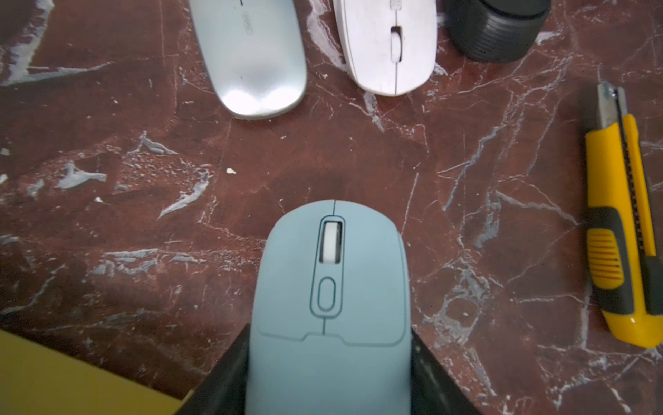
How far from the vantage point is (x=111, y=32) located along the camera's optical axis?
0.469 feet

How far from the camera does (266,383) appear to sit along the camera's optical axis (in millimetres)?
75

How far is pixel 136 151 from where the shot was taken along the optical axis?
0.138 m

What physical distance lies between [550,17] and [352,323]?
0.252 metres

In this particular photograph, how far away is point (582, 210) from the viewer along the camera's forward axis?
0.163 m

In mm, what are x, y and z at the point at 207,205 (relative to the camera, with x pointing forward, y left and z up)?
(139, 71, 0)

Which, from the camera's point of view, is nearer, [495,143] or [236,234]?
[236,234]

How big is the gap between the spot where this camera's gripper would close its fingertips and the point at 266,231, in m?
0.069

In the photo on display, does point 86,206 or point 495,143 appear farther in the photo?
point 495,143

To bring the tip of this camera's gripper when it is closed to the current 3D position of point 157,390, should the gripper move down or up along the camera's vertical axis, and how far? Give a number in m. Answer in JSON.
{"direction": "down", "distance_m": 0.045}

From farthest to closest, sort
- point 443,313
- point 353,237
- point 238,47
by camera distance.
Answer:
point 443,313, point 238,47, point 353,237

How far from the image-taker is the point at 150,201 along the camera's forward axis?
0.448 ft

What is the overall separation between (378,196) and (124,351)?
167mm

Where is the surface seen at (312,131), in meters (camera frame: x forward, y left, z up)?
(0.149, 0.008, 0.043)

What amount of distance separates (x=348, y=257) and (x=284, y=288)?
1.03 inches

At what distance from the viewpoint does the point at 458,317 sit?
0.484ft

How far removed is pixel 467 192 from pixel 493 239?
3.4 cm

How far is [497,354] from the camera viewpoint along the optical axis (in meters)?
0.148

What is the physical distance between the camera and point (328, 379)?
7.2 cm

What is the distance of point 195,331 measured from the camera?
5.21 inches

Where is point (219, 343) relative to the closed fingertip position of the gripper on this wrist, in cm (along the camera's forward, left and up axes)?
(3.8, 6.2, -2.4)

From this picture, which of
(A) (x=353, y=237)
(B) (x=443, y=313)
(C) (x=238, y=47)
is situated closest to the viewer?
(A) (x=353, y=237)

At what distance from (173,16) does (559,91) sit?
27.1 centimetres

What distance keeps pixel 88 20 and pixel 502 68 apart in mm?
274

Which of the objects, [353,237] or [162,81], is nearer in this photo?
[353,237]

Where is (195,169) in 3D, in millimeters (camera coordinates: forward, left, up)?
(140, 79, 19)

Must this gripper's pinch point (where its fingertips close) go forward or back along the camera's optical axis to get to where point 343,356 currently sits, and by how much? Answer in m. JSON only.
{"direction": "back", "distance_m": 0.021}
